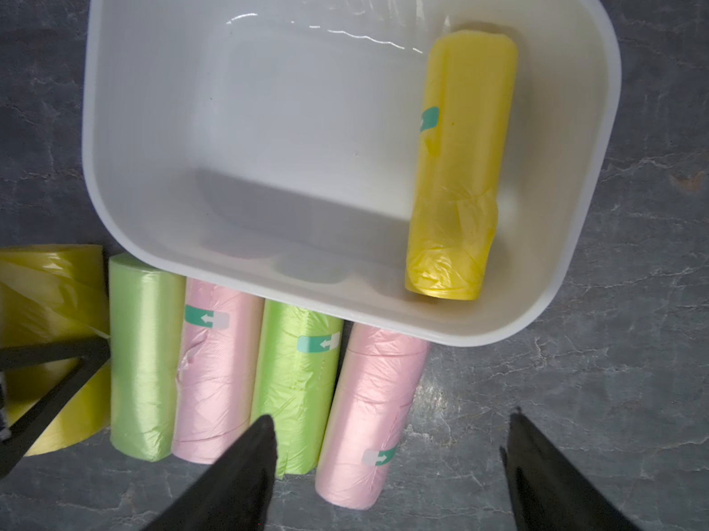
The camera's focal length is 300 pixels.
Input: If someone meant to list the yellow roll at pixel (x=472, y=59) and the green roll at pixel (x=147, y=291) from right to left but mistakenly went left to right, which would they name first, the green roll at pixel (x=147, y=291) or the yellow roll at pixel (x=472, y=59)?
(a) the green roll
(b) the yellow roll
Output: (a) the green roll
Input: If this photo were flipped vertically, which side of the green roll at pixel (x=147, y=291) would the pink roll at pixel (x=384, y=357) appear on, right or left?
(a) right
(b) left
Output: (a) right
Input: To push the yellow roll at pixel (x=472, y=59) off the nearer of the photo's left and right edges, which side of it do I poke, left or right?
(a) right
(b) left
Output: (b) left
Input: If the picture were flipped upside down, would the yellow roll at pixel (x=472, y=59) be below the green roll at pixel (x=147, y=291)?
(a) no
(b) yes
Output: (b) yes
